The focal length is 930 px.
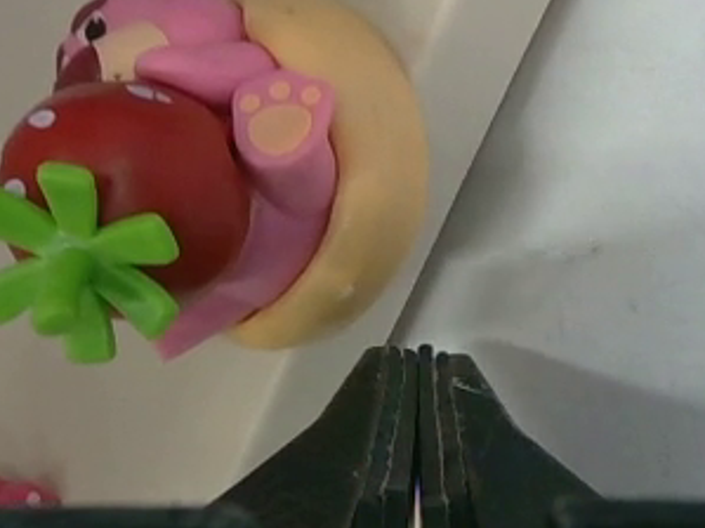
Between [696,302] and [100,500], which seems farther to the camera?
[100,500]

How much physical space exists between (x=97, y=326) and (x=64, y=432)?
0.11m

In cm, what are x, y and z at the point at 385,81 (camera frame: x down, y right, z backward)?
(-2.6, 0.5, -13.3)

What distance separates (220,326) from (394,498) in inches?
2.25

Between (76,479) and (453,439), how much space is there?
13.5 centimetres

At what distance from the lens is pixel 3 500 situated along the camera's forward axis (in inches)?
8.16

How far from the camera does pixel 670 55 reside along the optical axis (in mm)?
143

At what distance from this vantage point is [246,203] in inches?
4.74

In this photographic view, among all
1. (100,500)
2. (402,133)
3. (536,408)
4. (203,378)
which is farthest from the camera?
(100,500)

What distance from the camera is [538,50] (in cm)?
16.0

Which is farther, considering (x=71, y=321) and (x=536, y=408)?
(x=536, y=408)

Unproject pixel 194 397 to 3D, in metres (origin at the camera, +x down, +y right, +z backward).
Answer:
(0.026, -0.030, -0.184)

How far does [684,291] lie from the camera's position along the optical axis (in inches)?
5.59

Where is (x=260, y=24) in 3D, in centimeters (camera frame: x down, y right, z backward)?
(-3.5, -1.3, -13.4)

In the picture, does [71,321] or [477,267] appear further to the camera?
[477,267]

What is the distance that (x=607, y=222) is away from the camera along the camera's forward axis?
152 millimetres

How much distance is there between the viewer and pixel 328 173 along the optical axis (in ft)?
0.41

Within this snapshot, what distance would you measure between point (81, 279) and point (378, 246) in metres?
0.04

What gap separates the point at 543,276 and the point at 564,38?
0.04 m

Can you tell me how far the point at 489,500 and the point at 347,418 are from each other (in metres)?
0.03

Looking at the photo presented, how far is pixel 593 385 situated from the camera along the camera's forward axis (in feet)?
0.50

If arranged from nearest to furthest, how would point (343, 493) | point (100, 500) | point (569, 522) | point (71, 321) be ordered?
point (569, 522) → point (343, 493) → point (71, 321) → point (100, 500)

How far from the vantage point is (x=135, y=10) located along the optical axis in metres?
0.14
